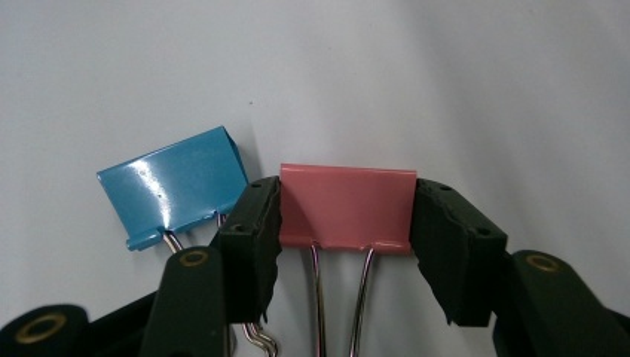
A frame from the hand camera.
The physical width of the blue clip at (x=176, y=185) comes out to 2.5 centimeters.
From where the picture was taken, the blue clip at (x=176, y=185) is about 9.8 centimeters away.
The longest measurement of the blue clip at (x=176, y=185) is around 4.0 centimeters.
Looking through the camera, the pink clip at (x=345, y=206) is about 8.9 centimeters away.
